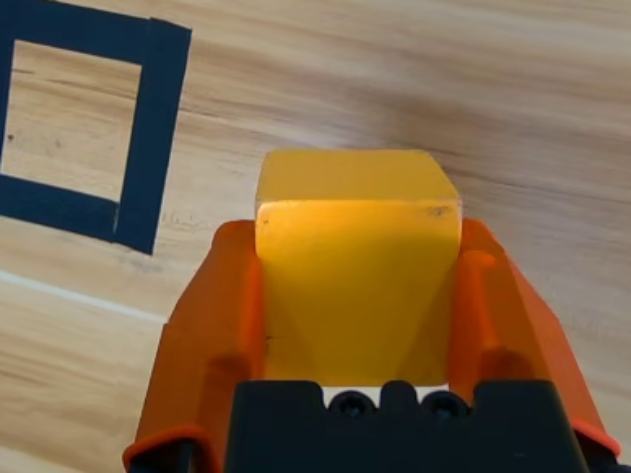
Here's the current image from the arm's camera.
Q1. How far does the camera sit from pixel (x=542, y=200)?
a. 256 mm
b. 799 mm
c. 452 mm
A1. a

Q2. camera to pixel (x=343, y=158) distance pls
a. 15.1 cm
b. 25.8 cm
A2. a

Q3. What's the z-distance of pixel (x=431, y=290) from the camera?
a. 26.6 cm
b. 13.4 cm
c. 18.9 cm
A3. b

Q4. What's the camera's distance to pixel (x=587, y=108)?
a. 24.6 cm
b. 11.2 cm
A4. a

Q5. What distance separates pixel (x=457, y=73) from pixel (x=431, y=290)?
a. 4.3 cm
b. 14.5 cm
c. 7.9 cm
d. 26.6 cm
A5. b

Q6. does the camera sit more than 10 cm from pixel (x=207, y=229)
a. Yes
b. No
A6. a

